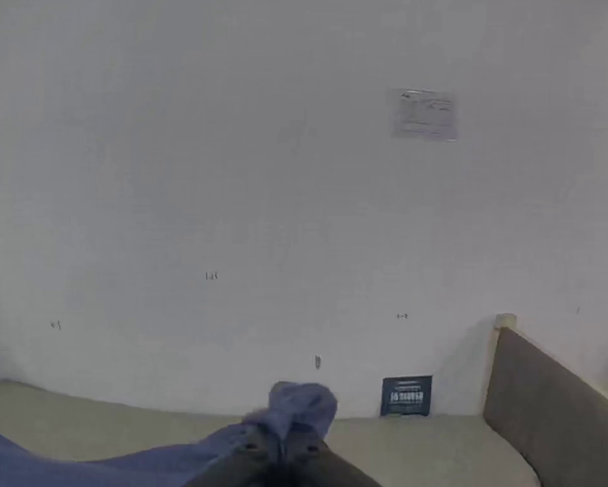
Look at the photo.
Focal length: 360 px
In this image, the depth of the spot at (56,76) is roughly 1071 mm.
The spot at (219,333) is at a depth of 1154 mm.
Seen from the camera, the spot at (179,434) lies at a depth of 1014 mm.
The distance separating the spot at (38,149) and the spot at (56,76) is roughly 289 mm.
The camera is separated from the spot at (593,313) by 1168 mm.
The range from the camera to the spot at (314,152) is 1108 mm.
